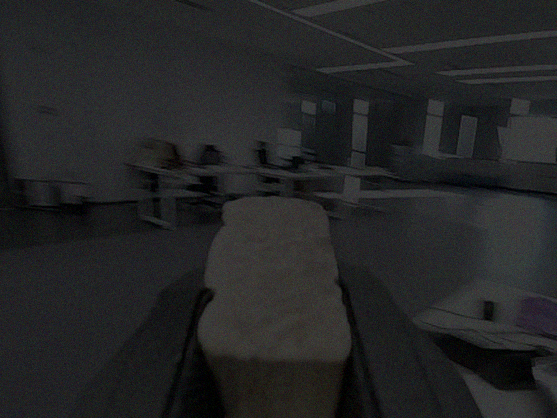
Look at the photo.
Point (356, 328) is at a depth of 6.0 cm.
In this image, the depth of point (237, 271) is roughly 7.2 cm.
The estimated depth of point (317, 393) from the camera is 6.2 cm.
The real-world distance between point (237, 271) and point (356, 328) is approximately 2.5 cm.
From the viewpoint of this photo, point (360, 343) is 5.8 cm away.
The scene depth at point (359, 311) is 6.3 cm.
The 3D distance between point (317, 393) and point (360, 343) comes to 1.3 cm.
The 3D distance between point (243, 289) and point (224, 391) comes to 1.8 cm.
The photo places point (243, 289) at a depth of 6.9 cm.
